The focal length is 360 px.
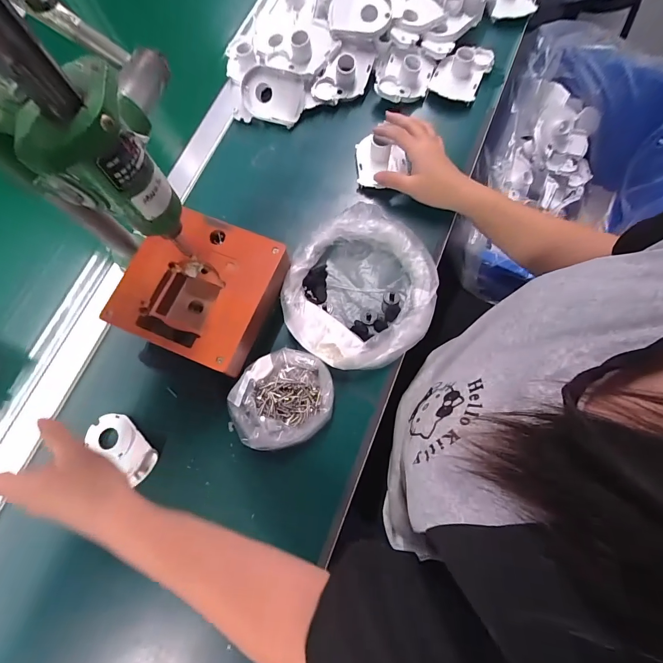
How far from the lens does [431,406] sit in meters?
0.305

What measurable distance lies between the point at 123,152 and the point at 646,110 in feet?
3.281

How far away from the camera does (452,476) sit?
24.1 cm

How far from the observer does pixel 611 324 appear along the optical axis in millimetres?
248

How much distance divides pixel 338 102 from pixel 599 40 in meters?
0.552

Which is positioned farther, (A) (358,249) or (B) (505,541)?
(A) (358,249)

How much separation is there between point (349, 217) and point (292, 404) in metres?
0.233

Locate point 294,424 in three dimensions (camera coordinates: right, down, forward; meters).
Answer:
(-0.040, 0.101, 0.385)

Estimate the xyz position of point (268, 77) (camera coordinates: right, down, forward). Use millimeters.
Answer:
(-85, -339, 476)

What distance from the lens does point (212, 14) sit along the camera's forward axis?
106.8cm

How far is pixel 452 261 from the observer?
65.5 cm

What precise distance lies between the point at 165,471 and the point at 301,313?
0.228 metres

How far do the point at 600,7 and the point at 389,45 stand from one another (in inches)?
30.07

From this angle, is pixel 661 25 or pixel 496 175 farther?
pixel 661 25

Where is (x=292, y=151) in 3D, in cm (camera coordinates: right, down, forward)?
(-5.4, -25.3, 49.9)

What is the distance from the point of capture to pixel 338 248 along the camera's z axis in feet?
1.470

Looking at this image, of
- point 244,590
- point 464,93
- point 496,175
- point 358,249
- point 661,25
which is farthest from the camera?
point 661,25

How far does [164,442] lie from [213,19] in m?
1.296

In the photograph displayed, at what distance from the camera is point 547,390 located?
0.794ft

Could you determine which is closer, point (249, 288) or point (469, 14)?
point (249, 288)

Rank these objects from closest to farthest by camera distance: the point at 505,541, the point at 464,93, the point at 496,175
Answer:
the point at 505,541 → the point at 464,93 → the point at 496,175

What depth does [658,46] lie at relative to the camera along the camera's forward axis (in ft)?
3.200

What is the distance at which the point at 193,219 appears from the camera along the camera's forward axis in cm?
39.1
